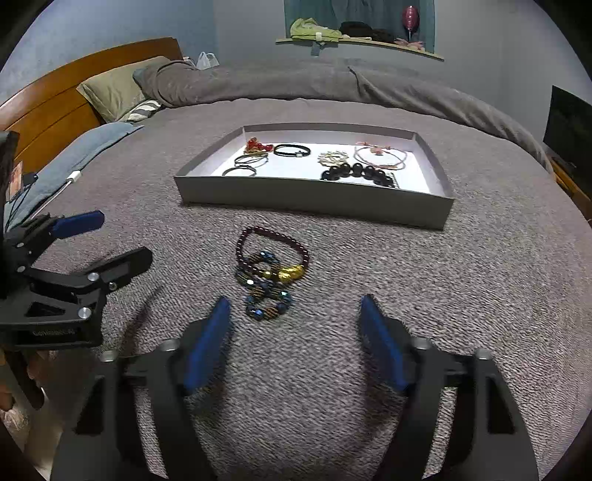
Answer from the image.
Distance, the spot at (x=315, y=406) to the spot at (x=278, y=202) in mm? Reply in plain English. Straight-line distance, the spot at (x=315, y=406) to the spot at (x=278, y=202): 172 mm.
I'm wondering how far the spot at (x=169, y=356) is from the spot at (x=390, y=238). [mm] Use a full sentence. The distance of the spot at (x=390, y=238) from the spot at (x=169, y=356) is about 174 mm.
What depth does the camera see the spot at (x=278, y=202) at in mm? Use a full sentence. Along the camera's viewing axis, the spot at (x=278, y=202) is 213 mm out.
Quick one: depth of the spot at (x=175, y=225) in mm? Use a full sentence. The depth at the spot at (x=175, y=225) is 217 mm.
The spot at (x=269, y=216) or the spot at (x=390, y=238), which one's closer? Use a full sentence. Between the spot at (x=390, y=238) and the spot at (x=269, y=216), the one that comes first in depth is the spot at (x=390, y=238).
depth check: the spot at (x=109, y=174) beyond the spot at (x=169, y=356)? Yes
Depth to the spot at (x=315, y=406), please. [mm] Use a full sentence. The estimated depth of the spot at (x=315, y=406) from the camera is 96 mm.
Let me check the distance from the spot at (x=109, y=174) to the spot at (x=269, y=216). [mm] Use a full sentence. The vector from the spot at (x=109, y=174) to the spot at (x=269, y=216) has a length of 455 mm.
